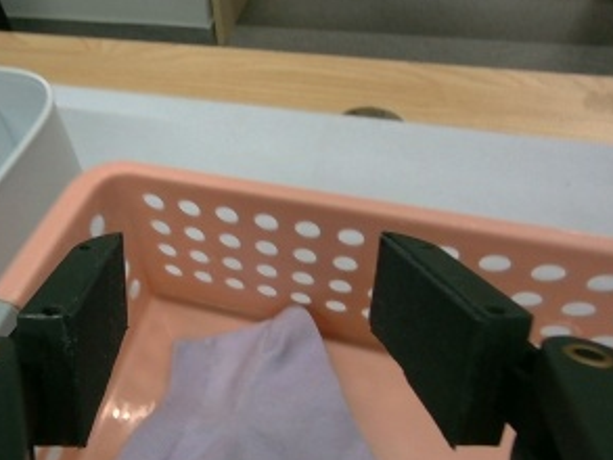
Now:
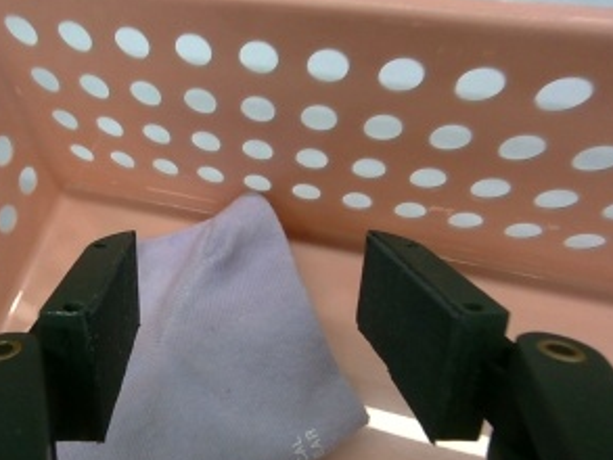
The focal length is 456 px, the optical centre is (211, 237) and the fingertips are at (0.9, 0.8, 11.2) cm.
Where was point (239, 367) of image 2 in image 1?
[291, 432]
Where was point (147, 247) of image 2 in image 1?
[218, 340]
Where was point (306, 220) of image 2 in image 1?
[336, 325]
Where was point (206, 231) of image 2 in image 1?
[264, 332]
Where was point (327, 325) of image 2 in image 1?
[352, 403]
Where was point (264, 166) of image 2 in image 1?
[306, 288]
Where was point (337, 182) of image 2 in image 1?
[358, 301]
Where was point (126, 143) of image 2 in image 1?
[208, 267]
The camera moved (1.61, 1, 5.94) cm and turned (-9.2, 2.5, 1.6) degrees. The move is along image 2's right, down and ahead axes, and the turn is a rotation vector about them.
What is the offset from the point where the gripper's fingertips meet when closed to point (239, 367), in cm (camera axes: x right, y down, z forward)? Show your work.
Same point in image 1: (291, 432)
Lens distortion: small
Without the rotation = (291, 432) rotated by (9.2, -2.5, -1.6) degrees = (271, 347)
Disparity in x = 271 - 239 = 32 px
Pixels from centre = 271 - 211 = 60 px
Depth = (focal length * move right - pixels from centre * move ahead) / disparity = (456 * 1.61 - 60 * 5.94) / 32 = (734.16 - 356.4) / 32 = 377.76 / 32 = 11.8 cm
Right of the camera = (x - centre x) * depth / focal length = (239 - 211) * 11.8 / 456 = 0.7 cm
Down from the camera = (y - centre y) * depth / focal length = (367 - 237) * 11.8 / 456 = 3.4 cm
From the fingertips = (right, down, depth) - fingertips = (0.7, 3.4, 11.8) - (0.9, 0.8, 11.2) = (-0.2, 2.6, 0.6) cm
Is that point where the fingertips would close? no
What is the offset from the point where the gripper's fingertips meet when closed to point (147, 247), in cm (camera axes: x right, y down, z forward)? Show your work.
Same point in image 1: (218, 340)
Lens distortion: small
Without the rotation = (218, 340) rotated by (9.2, -2.5, -1.6) degrees = (200, 265)
Disparity in x = 200 - 147 = 53 px
Pixels from centre = 200 - 211 = -11 px
Depth = (focal length * move right - pixels from centre * move ahead) / disparity = (456 * 1.61 - (-11) * 5.94) / 53 = (734.16 - (-65.34)) / 53 = 799.5 / 53 = 15.1 cm
Right of the camera = (x - centre x) * depth / focal length = (147 - 211) * 15.1 / 456 = -2.1 cm
Down from the camera = (y - centre y) * depth / focal length = (247 - 237) * 15.1 / 456 = 0.3 cm
From the fingertips = (right, down, depth) - fingertips = (-2.1, 0.3, 15.1) - (0.9, 0.8, 11.2) = (-3.0, -0.5, 3.9) cm
Is that point where the fingertips would close? no
